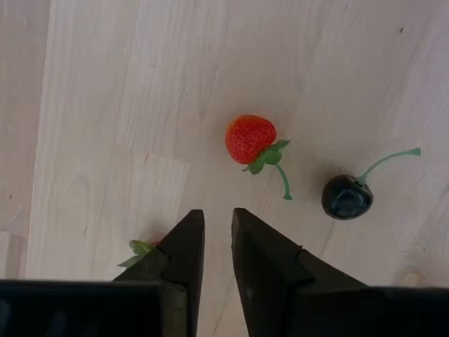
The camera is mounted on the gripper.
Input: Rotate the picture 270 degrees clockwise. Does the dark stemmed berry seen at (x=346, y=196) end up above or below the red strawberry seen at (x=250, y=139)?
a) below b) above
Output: b)
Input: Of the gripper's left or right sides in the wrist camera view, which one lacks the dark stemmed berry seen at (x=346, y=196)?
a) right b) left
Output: b)
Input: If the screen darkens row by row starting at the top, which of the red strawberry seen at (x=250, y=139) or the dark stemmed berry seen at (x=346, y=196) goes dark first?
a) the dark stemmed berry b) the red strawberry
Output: b)
